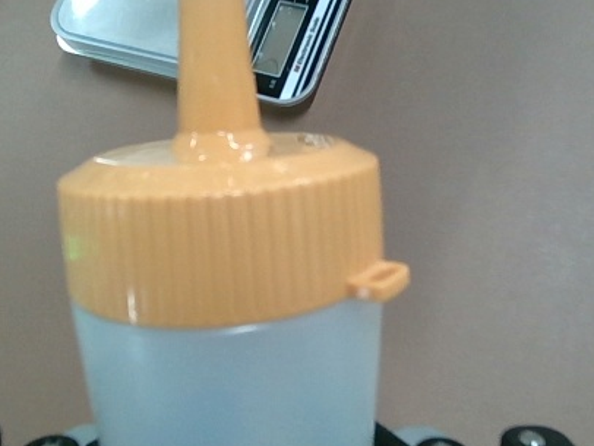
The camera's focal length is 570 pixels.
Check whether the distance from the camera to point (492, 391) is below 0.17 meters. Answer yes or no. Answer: no
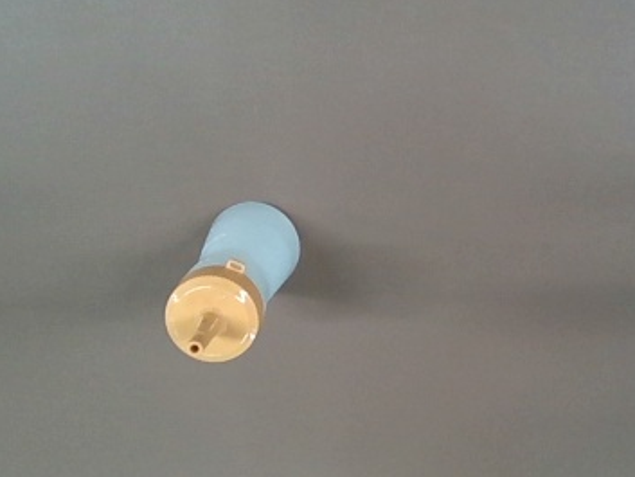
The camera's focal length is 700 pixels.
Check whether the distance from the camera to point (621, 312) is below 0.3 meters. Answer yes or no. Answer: no
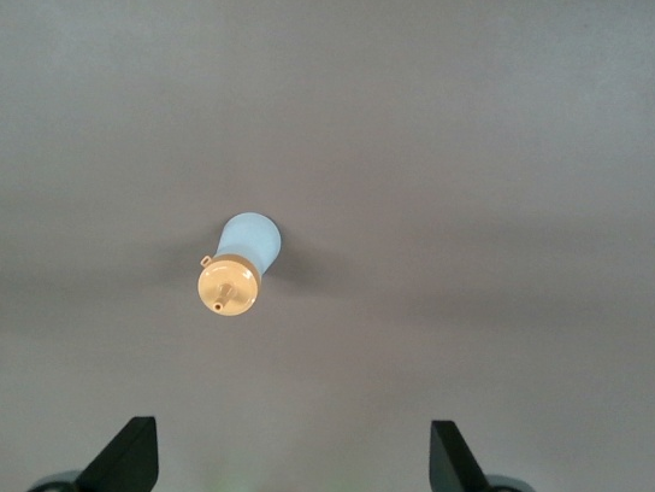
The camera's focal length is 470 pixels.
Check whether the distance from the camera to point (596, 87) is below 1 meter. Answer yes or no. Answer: yes
